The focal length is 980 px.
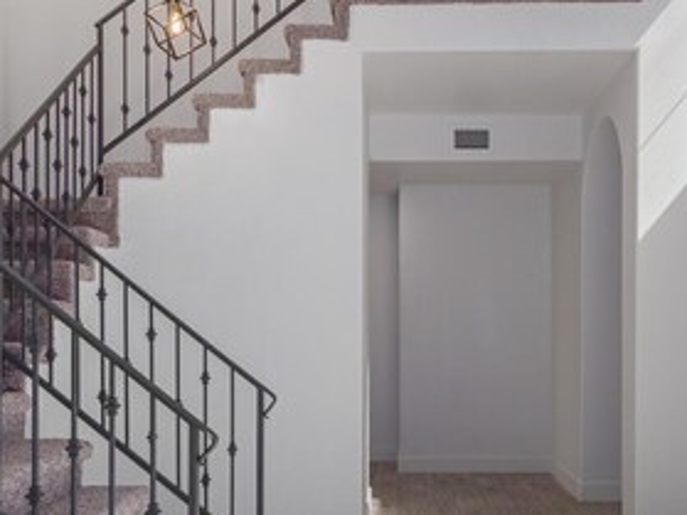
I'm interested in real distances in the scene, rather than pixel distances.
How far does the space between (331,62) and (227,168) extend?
0.82 m

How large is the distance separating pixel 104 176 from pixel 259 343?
1282mm

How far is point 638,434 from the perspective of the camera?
17.4ft

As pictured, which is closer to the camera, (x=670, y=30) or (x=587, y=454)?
(x=670, y=30)

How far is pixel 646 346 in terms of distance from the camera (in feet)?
17.4

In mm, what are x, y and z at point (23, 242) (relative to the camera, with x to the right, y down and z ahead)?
(-1514, -63, 4731)

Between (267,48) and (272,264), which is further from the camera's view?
(267,48)

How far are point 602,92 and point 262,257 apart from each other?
2474mm

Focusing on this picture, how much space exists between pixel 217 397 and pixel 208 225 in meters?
0.96

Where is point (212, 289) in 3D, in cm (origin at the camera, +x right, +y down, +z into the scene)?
(-72, 18, 548)

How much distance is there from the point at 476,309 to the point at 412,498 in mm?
1993

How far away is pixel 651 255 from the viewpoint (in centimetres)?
533

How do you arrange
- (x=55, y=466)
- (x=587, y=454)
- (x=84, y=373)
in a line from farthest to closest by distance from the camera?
(x=587, y=454) > (x=84, y=373) > (x=55, y=466)

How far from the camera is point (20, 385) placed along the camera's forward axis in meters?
4.44

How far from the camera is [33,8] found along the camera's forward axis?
23.8 feet

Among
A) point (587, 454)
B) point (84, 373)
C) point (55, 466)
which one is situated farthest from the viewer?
point (587, 454)

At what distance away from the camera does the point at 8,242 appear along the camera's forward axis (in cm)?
517

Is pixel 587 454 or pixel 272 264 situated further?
pixel 587 454

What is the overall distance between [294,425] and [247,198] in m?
1.29

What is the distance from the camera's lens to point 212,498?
5474 millimetres

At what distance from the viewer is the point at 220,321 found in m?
5.46

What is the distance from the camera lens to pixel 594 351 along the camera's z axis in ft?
23.0

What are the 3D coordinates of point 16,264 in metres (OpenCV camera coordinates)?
(-1.65, 0.04, 5.04)
